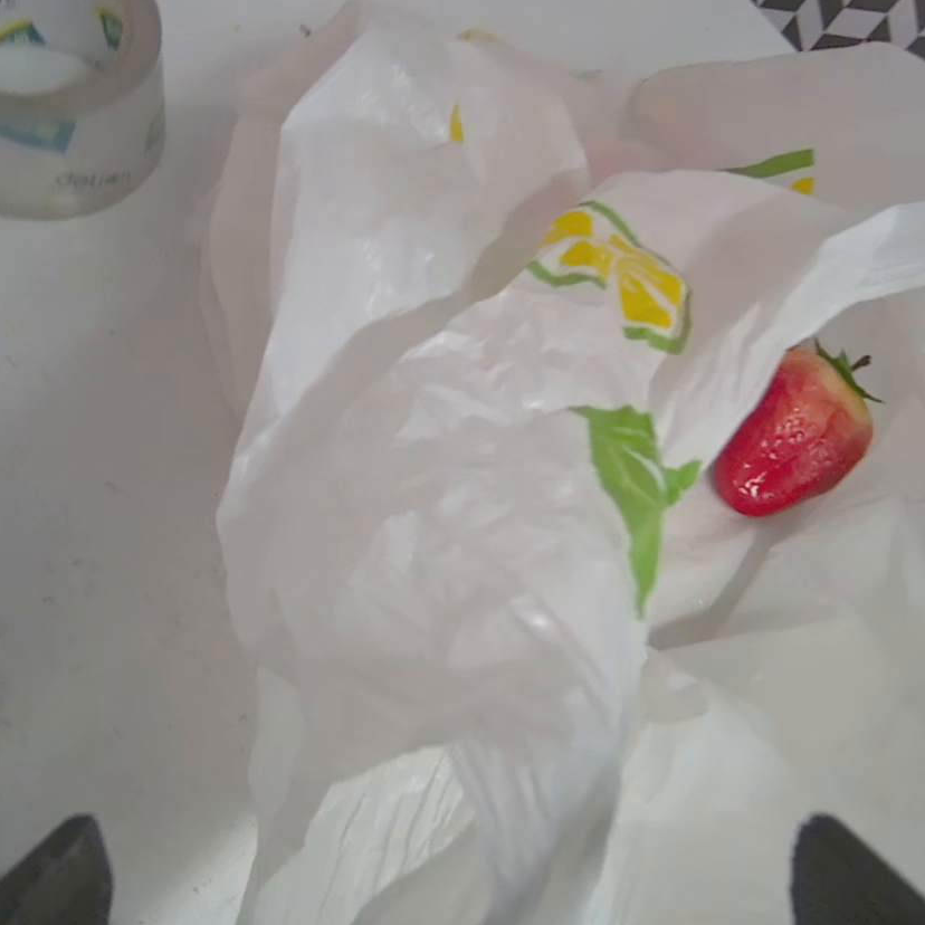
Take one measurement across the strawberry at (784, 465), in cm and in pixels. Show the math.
True span ≈ 6.6 cm
Opposite edges: (750, 516), (842, 379)
Span in the image = √((842 − 750)² + (516 − 379)²) = 165 px
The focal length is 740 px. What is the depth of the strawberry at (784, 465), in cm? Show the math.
Depth = focal length × true span / span in the image = 740 × 6.6 / 165 = 29.6 cm
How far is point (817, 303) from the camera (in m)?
0.20
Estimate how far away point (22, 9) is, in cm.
31.1
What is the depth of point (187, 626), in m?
0.26
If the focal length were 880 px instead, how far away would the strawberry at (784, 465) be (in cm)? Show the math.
Depth = focal length × true span / span in the image = 880 × 6.6 / 165 = 35.2 cm
